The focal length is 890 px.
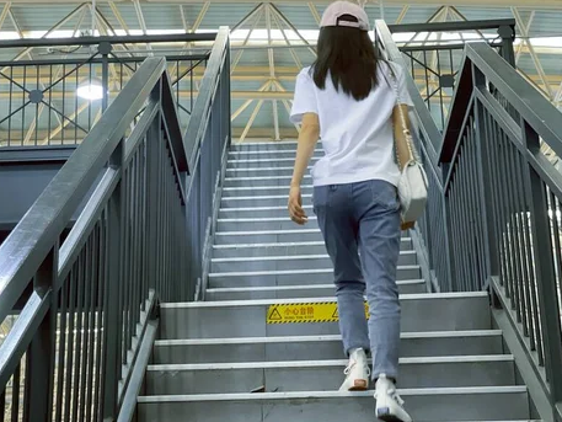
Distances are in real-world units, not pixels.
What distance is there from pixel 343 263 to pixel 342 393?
0.50 metres

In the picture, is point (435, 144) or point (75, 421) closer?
point (75, 421)

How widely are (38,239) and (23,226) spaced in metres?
0.07

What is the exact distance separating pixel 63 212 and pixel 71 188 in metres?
0.13

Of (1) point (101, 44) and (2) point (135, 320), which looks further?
(1) point (101, 44)

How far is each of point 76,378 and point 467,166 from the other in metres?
2.61

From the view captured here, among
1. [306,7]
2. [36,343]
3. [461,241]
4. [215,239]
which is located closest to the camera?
[36,343]

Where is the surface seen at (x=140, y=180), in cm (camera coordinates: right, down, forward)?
(-57, -12, 358)

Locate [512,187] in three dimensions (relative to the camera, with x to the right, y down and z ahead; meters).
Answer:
(0.92, -0.09, 3.57)

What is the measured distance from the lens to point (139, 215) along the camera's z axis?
3.56 meters

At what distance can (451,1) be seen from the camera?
14.9 meters

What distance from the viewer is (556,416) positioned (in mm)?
2910

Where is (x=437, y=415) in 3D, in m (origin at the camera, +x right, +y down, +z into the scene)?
(0.58, 0.76, 3.38)

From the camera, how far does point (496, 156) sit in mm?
3864

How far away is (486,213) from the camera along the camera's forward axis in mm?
4035

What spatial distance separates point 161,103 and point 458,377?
5.83ft

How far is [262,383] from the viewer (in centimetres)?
359

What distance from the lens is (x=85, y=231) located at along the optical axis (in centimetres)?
262

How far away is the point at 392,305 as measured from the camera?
331 centimetres

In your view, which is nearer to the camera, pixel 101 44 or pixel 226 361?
pixel 226 361

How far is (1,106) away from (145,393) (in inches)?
660

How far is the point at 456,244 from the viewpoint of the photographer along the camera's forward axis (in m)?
4.85

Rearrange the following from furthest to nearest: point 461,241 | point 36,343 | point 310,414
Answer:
point 461,241 → point 310,414 → point 36,343
